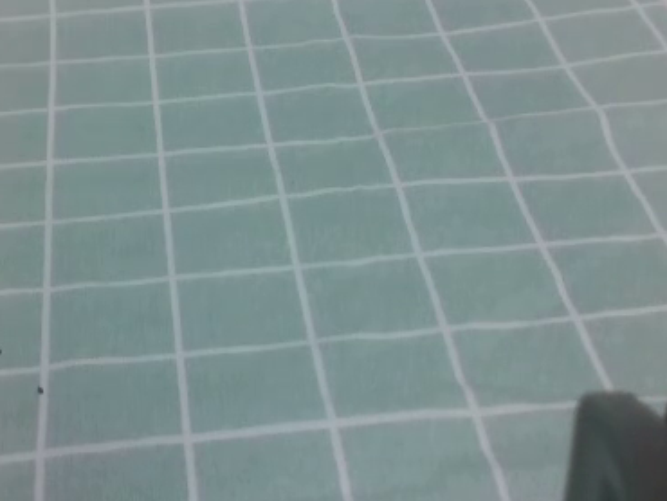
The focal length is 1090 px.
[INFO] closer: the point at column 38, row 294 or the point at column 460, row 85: point at column 38, row 294
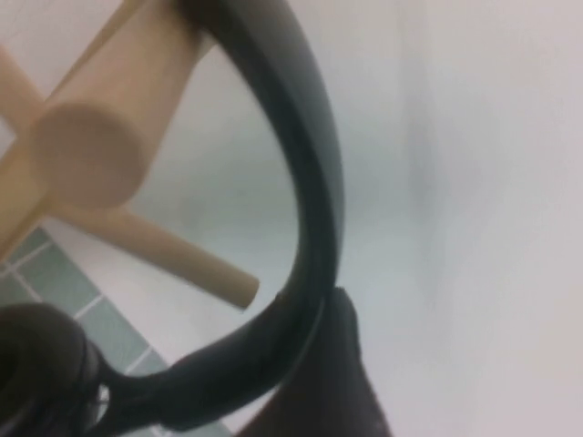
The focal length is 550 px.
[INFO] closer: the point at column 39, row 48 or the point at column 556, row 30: point at column 556, row 30
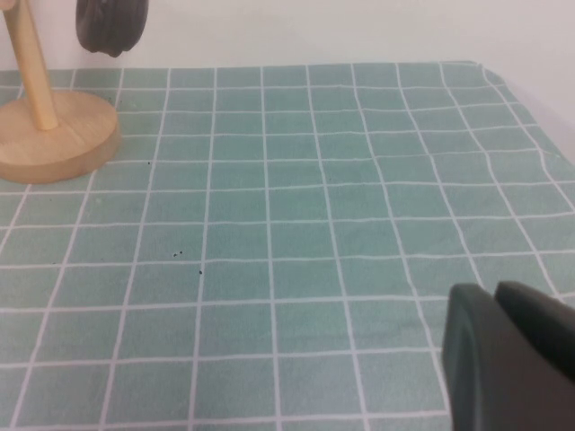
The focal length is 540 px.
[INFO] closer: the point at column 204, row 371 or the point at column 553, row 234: point at column 204, row 371
